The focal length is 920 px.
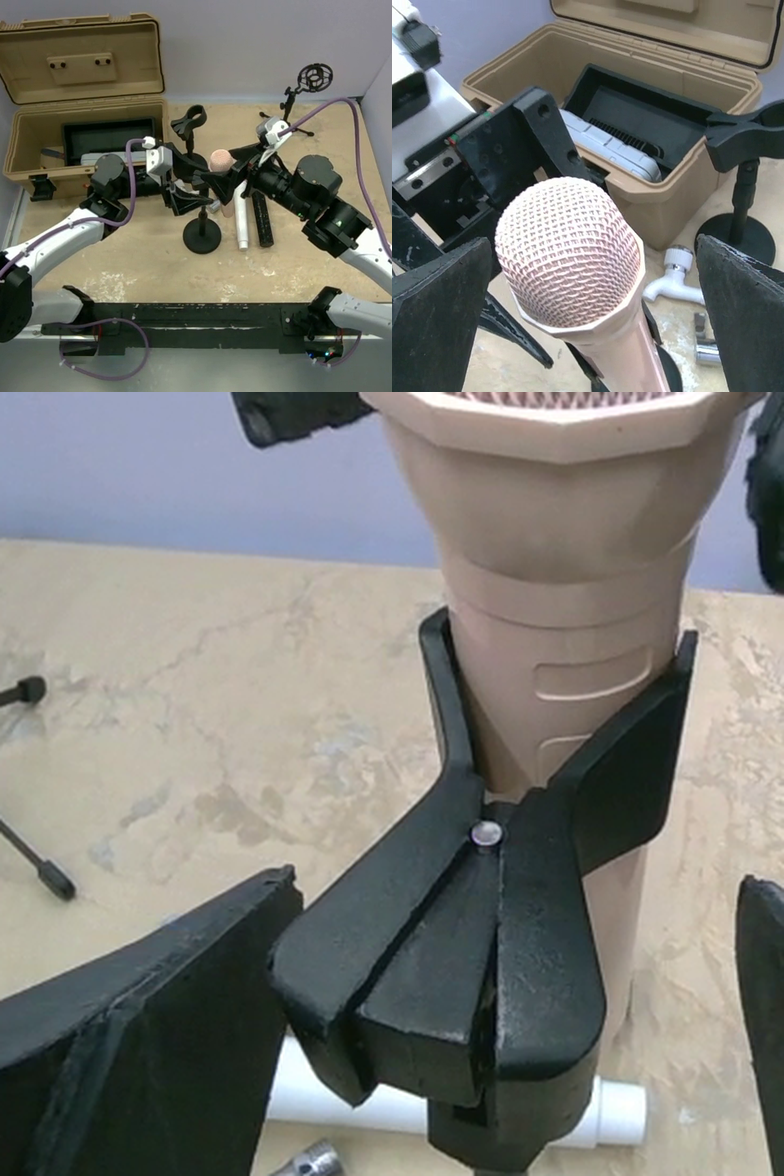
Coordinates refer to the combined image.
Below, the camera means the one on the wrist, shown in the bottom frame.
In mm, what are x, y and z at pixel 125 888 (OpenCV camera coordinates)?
(-142, 56, 539)

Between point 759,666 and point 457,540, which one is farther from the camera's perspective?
point 759,666

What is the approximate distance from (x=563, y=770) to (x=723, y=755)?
0.480 meters

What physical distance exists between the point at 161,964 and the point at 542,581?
6.1 cm

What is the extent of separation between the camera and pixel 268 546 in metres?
0.806

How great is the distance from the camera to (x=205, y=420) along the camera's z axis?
74.4 cm

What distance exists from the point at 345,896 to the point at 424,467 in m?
0.053

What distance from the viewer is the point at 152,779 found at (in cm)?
60.1

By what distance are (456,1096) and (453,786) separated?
0.040m

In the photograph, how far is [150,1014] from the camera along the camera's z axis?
3.96 inches

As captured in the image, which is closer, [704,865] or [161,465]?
[704,865]

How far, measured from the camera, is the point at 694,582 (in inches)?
28.81

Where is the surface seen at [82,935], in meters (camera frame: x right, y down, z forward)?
(-0.157, 0.078, 0.517)

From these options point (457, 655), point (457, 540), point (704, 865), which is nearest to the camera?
point (457, 540)

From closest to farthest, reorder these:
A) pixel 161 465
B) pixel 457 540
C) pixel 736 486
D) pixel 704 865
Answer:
pixel 457 540 → pixel 704 865 → pixel 736 486 → pixel 161 465

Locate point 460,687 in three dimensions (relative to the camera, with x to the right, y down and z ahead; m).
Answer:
(0.010, -0.014, 0.136)

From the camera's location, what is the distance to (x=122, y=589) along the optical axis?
76.1 centimetres

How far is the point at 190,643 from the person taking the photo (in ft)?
2.304

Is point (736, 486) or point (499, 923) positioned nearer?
point (499, 923)

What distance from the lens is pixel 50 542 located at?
2.724ft

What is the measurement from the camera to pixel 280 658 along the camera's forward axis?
67.9 centimetres

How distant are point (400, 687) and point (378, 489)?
19.9 centimetres

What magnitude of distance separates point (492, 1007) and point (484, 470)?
6.0 cm
